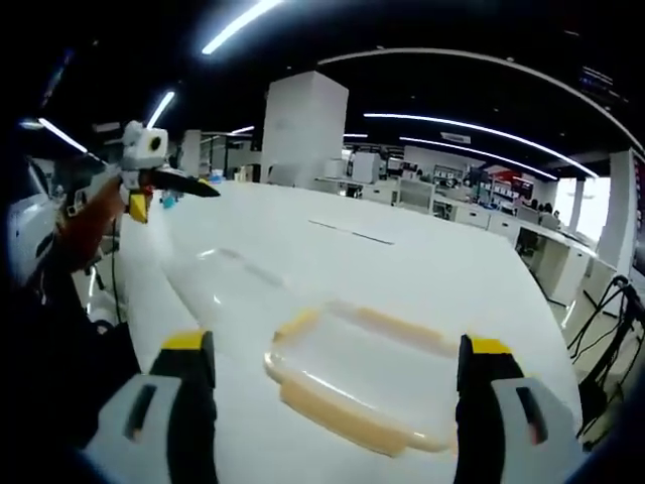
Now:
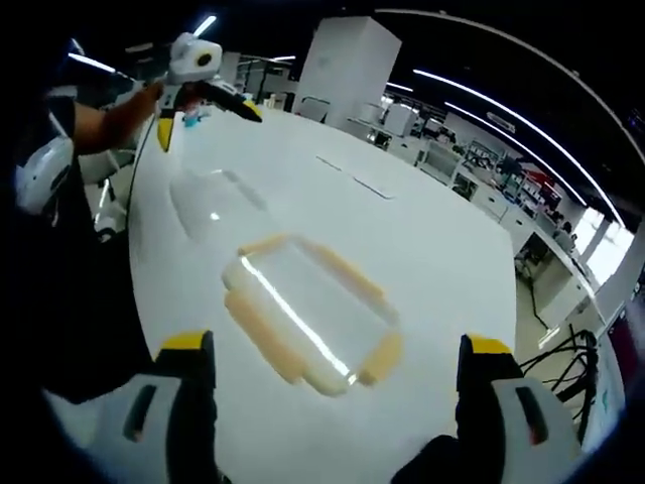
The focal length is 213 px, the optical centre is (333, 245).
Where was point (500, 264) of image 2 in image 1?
[511, 268]
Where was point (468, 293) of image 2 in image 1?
[501, 305]
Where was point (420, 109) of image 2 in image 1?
[379, 151]
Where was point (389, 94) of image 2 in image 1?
[347, 145]
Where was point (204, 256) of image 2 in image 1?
[234, 350]
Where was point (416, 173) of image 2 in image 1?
[402, 213]
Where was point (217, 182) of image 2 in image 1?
[220, 263]
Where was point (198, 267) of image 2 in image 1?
[231, 364]
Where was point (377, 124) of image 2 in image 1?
[345, 177]
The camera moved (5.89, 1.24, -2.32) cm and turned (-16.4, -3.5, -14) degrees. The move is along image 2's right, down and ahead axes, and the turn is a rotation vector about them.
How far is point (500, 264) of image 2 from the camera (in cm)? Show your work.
Same point in image 1: (511, 268)
Lens distortion: too large to triangulate
Estimated depth ≈ 48.6 cm
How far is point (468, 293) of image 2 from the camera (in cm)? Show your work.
Same point in image 1: (501, 305)
Lens distortion: too large to triangulate
Estimated depth ≈ 33.9 cm
